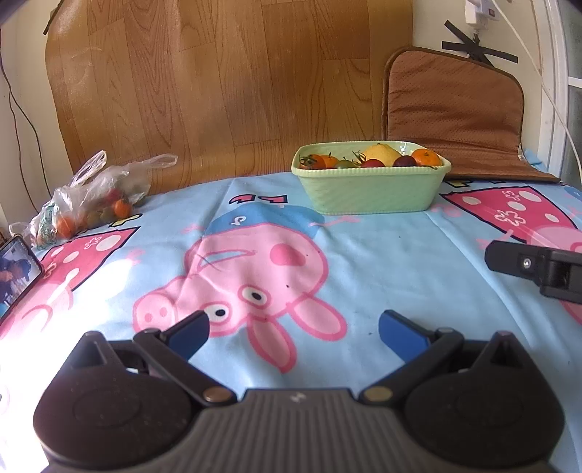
dist the point at [279, 69] to the green bowl at [367, 192] - 299 millimeters.
the point at [359, 123] camera range - 457 millimeters.
camera-to-yellow fruit at [382, 154] distance - 266 millimeters.
the cartoon-pig cloth at [327, 262] to the yellow fruit at [382, 154] straight line - 141 millimeters.
measured depth of the point at [518, 283] - 158 millimeters.
the green bowl at [367, 192] camera depth - 253 millimeters.
point-to-point distance the point at [158, 55]–the point at [518, 283] - 601 millimeters.
